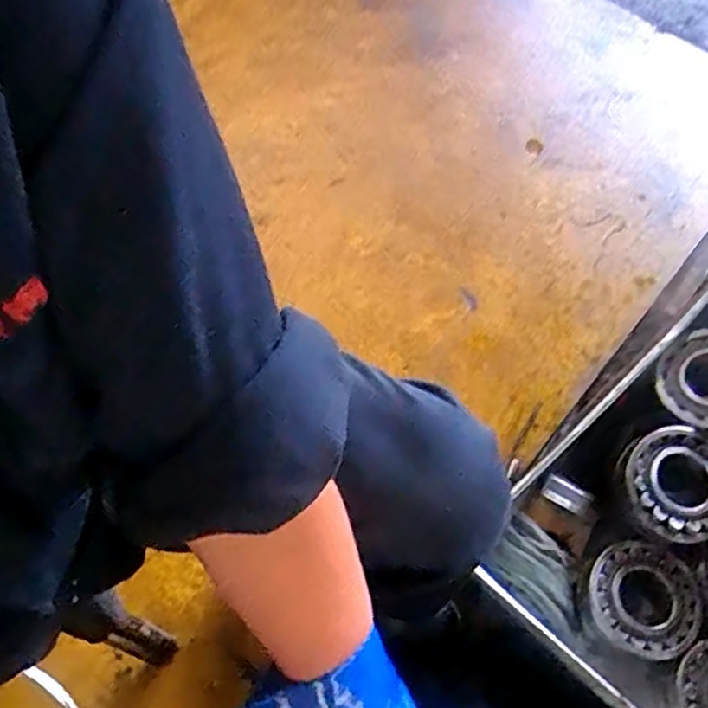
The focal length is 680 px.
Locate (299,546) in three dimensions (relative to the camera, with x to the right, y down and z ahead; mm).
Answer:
(-24, 87, 301)

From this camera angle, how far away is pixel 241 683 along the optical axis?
2.488 feet

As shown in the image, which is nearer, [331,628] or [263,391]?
[263,391]

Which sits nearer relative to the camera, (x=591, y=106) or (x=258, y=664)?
(x=258, y=664)

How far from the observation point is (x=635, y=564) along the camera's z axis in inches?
25.57

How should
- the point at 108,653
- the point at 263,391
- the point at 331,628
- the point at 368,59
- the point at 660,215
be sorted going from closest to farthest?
the point at 263,391 < the point at 331,628 < the point at 108,653 < the point at 660,215 < the point at 368,59

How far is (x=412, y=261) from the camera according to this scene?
1.069 meters

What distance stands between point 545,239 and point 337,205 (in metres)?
0.328

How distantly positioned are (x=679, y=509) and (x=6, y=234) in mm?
649

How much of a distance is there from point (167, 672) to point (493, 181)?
0.852 metres

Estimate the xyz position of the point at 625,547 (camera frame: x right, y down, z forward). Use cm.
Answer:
(26.9, 19.2, 65.7)

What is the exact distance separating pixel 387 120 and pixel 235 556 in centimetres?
104.8

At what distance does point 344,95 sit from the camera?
1265 millimetres

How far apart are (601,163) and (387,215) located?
0.374 metres

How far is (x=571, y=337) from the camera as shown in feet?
3.138

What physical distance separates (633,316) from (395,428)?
0.660m

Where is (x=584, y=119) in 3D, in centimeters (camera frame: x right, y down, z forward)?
(37.6, -37.7, 115.4)

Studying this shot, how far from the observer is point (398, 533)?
396 millimetres

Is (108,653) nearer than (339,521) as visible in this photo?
No

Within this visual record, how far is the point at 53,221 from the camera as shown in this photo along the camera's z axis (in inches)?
7.75

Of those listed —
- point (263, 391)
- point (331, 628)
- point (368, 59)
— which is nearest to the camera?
point (263, 391)

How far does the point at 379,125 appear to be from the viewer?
121.8 cm

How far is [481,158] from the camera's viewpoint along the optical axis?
3.720 feet
